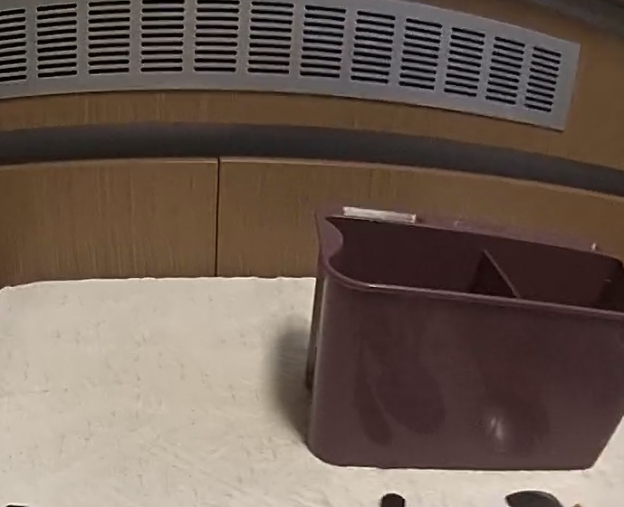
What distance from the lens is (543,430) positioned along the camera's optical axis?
0.869 feet

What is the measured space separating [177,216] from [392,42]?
0.696 ft

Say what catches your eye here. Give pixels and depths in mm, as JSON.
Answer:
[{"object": "cabinet", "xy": [80, 228], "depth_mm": 409}]

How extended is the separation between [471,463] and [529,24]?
1.123ft

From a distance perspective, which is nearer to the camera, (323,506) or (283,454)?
(323,506)

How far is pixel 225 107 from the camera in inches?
15.58

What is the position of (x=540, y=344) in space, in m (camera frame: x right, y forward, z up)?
(0.106, 0.239, -0.038)

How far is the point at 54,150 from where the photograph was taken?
0.39 metres

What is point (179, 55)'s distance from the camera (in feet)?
1.22

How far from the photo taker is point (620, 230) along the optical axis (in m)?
0.51

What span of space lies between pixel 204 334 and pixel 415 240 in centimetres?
15.5

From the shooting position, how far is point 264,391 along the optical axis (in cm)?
31.6

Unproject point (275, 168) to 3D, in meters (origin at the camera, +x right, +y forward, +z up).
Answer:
(-0.027, 0.425, 0.065)

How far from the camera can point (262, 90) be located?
39.5 cm

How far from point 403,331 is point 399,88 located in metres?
0.24

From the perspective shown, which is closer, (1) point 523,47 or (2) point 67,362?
(2) point 67,362

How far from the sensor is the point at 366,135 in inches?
17.15
